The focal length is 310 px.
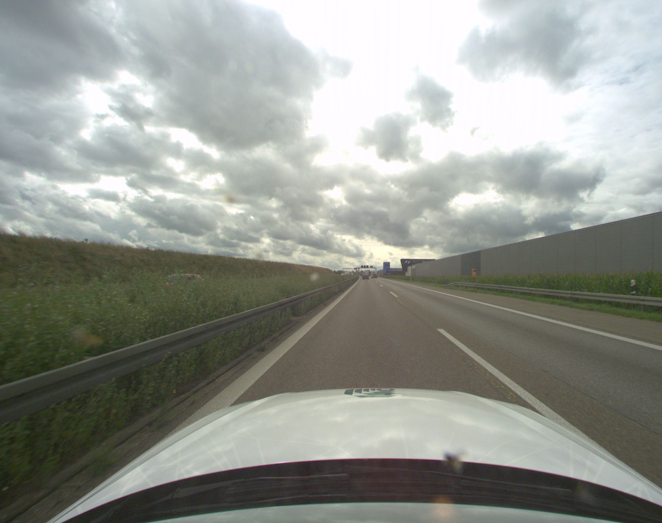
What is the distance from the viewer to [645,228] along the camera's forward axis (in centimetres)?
5624

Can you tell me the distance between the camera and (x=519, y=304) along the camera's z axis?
14204 millimetres

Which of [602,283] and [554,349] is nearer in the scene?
[554,349]

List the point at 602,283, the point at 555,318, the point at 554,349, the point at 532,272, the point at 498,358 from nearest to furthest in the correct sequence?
the point at 498,358
the point at 554,349
the point at 555,318
the point at 602,283
the point at 532,272

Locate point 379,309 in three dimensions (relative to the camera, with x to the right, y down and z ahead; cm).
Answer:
(214, 203, 1295)

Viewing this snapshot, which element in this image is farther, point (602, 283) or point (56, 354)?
point (602, 283)

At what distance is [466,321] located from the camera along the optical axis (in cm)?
915

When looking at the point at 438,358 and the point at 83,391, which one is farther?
the point at 438,358

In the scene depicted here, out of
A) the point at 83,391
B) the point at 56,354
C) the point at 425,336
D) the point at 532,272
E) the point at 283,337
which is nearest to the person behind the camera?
the point at 56,354

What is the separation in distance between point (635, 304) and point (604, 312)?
3833 millimetres

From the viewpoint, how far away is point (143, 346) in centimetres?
389

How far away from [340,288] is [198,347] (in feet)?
78.6

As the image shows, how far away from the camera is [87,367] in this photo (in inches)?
125

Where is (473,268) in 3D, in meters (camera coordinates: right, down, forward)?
(14.00, 0.70, 28.59)

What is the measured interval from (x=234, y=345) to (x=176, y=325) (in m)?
1.60

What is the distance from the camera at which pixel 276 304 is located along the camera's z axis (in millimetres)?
8955

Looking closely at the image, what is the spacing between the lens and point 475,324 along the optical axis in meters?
8.63

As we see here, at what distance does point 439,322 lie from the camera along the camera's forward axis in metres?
8.98

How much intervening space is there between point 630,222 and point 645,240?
5.55 m

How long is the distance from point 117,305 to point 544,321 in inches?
408

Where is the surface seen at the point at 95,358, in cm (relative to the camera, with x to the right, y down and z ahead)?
(-224, 93, 322)

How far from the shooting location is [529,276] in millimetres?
24353

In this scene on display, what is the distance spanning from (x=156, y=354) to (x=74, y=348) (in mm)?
1094
